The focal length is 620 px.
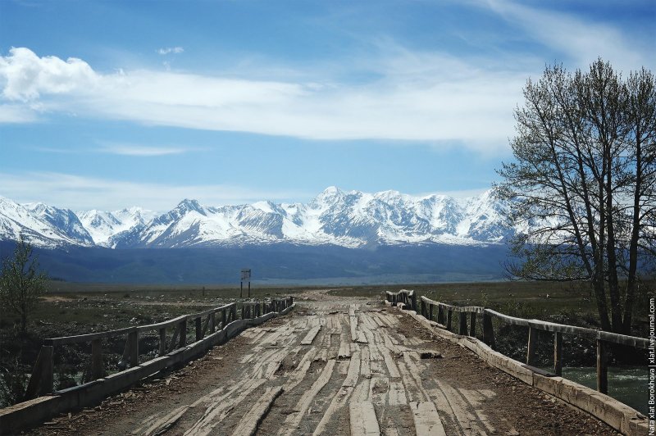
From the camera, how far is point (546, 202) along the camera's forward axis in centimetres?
2775

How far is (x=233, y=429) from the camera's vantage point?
8.52m

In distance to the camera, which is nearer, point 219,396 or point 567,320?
point 219,396

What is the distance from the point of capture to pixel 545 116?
28.2m

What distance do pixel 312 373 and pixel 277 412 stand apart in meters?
3.81

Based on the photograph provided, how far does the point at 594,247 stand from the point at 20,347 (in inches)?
1119

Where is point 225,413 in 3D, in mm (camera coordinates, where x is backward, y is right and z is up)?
(-9477, -1569, -3006)

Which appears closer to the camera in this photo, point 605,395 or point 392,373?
point 605,395

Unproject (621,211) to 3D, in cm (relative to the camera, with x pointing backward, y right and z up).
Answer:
(-2627, 1249, 30)

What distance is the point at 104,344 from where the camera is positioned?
1297 inches

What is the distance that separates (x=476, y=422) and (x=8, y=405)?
9.31 meters

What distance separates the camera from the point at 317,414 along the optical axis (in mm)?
9430

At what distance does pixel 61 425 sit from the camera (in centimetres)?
877

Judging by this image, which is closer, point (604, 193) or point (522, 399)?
point (522, 399)

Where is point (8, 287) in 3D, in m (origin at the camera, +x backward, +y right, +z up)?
(-36.53, -18.93, -4.11)

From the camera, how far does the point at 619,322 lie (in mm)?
27438

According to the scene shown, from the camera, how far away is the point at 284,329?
2442 centimetres

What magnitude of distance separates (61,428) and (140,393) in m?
2.57

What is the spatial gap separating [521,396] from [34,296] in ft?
114

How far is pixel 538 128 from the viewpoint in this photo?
93.1 feet

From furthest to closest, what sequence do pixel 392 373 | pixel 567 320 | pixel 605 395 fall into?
pixel 567 320 → pixel 392 373 → pixel 605 395

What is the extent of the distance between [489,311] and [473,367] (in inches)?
93.4

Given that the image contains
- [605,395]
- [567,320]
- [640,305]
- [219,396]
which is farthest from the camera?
[567,320]
